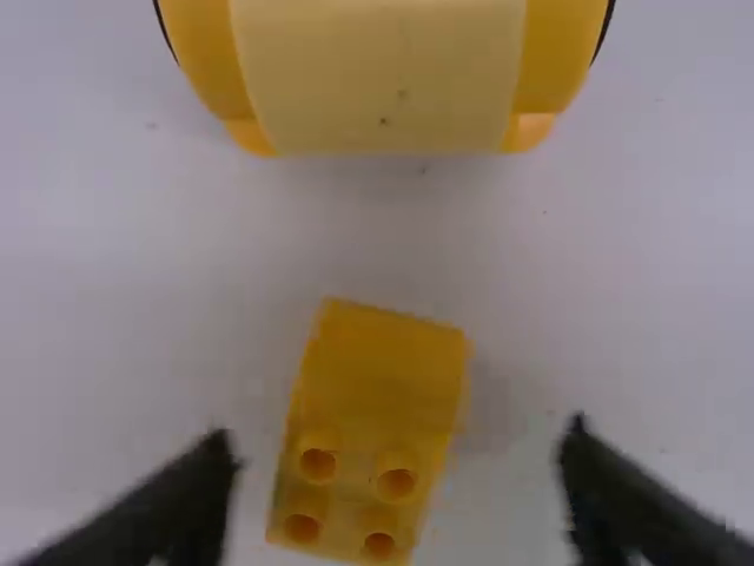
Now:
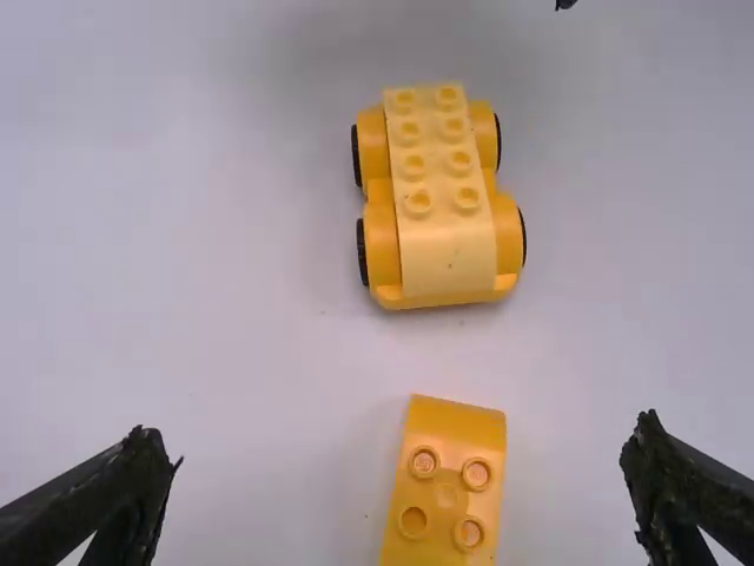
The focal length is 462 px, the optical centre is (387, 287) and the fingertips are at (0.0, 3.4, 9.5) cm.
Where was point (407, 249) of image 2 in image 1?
[252, 45]
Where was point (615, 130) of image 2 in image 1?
out of view
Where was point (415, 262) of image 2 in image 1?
[280, 74]
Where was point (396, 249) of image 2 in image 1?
[229, 41]
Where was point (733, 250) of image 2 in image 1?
out of view
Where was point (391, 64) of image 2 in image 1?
out of view
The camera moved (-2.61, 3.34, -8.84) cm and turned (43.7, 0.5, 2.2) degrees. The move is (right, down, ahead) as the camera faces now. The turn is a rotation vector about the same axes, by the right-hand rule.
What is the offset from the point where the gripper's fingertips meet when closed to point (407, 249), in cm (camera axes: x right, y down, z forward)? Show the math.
Match in image 1: (252, 45)
Lens distortion: small
Without the rotation = (252, 45) rotated by (-43.7, -0.5, -2.2) degrees = (256, 425)
Shift in y = 425 - 249 = 176 px
Pixels from centre = 425 - 287 = 138 px
Depth = (focal length × move down - pixels from centre × move ahead) / shift = (462 × 3.34 - 138 × (-8.84)) / 176 = (1543.08 - (-1219.92)) / 176 = 2763 / 176 = 15.7 cm
Right of the camera = (x - centre x) × depth / focal length = (407 - 387) × 15.7 / 462 = 0.7 cm
Down from the camera = (y - centre y) × depth / focal length = (249 - 287) × 15.7 / 462 = -1.3 cm
From the fingertips = (right, down, depth) - fingertips = (0.7, -1.3, 15.7) - (0.0, 3.4, 9.5) = (0.7, -4.7, 6.2) cm
If I closed now, would that point be between the fingertips? no
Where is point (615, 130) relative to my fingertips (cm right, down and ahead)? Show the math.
Match in image 1: out of view, so can't triangulate
Depth ≈ 21.8 cm
Right of the camera ≈ 10.9 cm
Down from the camera ≈ -7.5 cm
From the fingertips = (right, down, depth) - fingertips = (10.9, -7.5, 21.8) - (0.0, 3.4, 9.5) = (10.9, -10.9, 12.3) cm
If I closed now, would that point be between the fingertips? no
